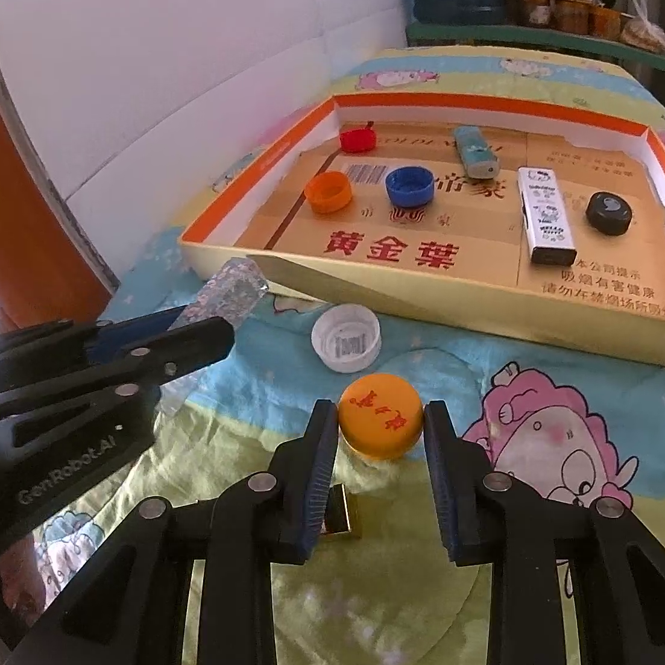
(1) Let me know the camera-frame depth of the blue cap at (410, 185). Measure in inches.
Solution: About 8.9 inches
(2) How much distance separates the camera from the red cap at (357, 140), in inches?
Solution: About 10.8 inches
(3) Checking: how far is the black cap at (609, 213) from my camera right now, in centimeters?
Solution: About 18.7 centimeters
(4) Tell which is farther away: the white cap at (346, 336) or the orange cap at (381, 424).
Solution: The white cap
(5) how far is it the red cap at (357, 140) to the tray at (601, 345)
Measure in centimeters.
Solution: About 23.2 centimeters
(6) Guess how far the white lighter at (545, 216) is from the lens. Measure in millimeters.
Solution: About 190 millimeters
